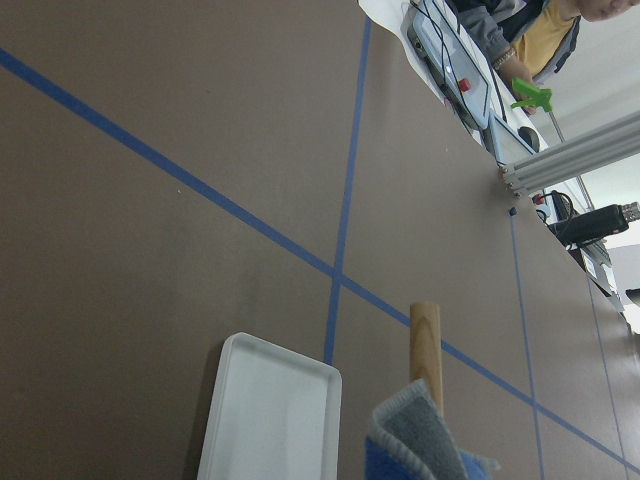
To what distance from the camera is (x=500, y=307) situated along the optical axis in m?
0.654

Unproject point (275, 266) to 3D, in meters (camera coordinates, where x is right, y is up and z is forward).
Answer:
(-0.035, -0.019, 0.362)

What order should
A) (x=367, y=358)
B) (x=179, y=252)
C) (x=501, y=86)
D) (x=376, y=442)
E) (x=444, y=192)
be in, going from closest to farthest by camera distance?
(x=376, y=442)
(x=179, y=252)
(x=367, y=358)
(x=444, y=192)
(x=501, y=86)

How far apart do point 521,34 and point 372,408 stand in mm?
1516

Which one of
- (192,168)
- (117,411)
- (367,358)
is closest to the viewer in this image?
(117,411)

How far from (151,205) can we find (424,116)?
47.7 centimetres

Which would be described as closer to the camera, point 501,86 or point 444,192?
point 444,192

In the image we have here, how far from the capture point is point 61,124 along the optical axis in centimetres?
27.1

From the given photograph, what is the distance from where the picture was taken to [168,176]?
0.314 m

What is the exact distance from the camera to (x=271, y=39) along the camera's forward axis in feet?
1.478

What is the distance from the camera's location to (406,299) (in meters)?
0.484

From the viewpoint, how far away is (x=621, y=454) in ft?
2.802

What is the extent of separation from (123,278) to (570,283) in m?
0.933

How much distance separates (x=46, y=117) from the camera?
0.871 ft

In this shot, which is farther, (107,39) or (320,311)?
(320,311)

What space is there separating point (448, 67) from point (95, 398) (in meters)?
1.008

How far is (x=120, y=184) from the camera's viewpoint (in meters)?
0.287

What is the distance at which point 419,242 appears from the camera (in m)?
0.543

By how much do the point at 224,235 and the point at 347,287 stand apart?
13.4 cm

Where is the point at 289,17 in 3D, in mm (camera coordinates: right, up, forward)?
(-32, 236, 486)

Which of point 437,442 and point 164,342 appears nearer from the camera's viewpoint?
point 437,442

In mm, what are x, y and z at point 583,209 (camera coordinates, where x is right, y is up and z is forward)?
(941, 119, 1661)

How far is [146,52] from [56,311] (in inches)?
7.73
